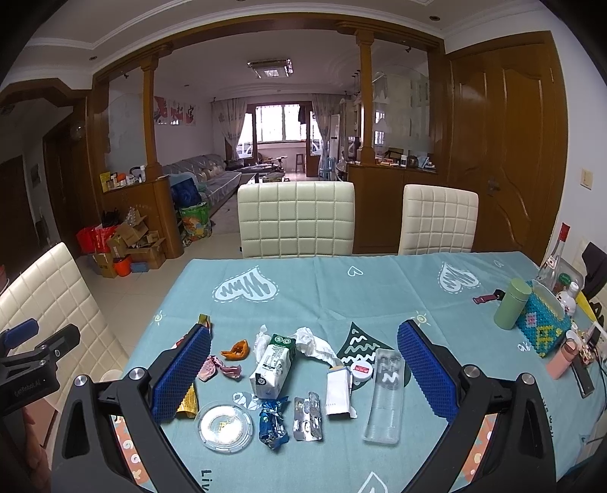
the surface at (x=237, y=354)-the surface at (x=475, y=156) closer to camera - The surface at (x=237, y=354).
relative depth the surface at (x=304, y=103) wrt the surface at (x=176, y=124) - 1.33 m.
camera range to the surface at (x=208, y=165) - 4.49 m.
